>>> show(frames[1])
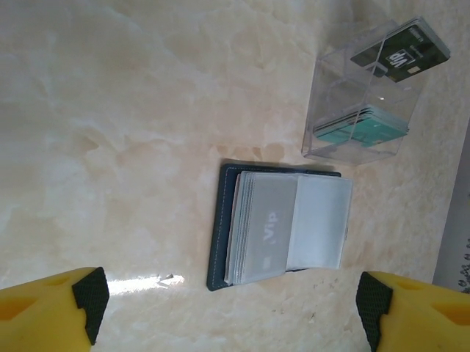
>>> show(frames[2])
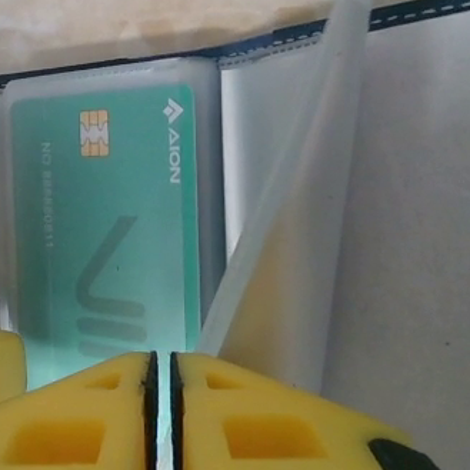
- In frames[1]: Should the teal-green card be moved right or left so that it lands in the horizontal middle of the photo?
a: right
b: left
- b
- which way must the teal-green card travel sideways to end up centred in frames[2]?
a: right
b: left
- a
